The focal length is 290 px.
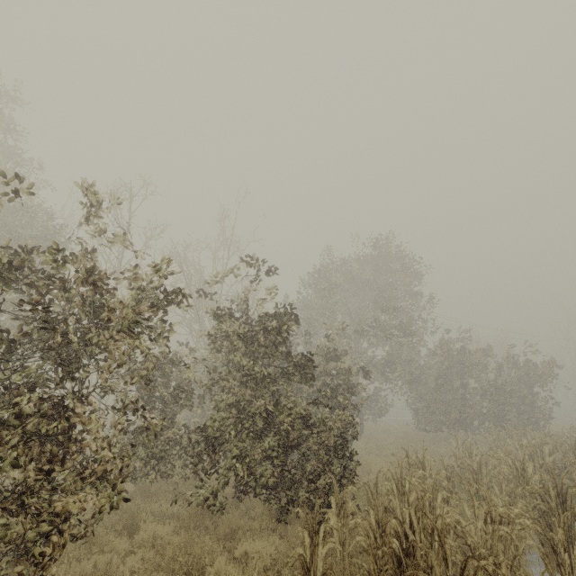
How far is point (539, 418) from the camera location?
18078 mm

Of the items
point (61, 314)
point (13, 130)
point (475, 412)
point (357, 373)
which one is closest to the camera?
point (61, 314)

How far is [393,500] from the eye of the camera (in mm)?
5781

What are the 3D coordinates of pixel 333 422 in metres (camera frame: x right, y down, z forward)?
(1.07, 3.18, 6.80)

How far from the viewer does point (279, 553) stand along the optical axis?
5.23 metres

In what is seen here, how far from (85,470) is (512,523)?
6272 mm

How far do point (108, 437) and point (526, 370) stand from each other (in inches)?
946

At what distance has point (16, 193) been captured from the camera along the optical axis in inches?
144

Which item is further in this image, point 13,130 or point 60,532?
point 13,130

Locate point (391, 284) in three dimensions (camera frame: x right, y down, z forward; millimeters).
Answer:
(7576, -232, 21172)

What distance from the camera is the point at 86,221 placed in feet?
15.8

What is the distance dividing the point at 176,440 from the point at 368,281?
14842 millimetres

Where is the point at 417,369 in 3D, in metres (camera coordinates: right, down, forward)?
(9.61, 6.06, 21.44)

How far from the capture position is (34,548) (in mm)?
3400

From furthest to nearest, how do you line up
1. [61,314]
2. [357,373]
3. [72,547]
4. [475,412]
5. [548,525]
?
[475,412], [357,373], [548,525], [72,547], [61,314]

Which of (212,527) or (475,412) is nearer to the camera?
(212,527)

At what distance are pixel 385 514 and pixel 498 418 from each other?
52.0 ft

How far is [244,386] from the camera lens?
777 centimetres

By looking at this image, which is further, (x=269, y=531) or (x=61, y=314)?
(x=269, y=531)

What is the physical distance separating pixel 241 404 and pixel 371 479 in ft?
20.2

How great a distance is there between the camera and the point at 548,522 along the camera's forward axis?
595 centimetres

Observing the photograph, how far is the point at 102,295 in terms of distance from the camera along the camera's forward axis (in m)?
4.71

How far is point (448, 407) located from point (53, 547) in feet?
67.0
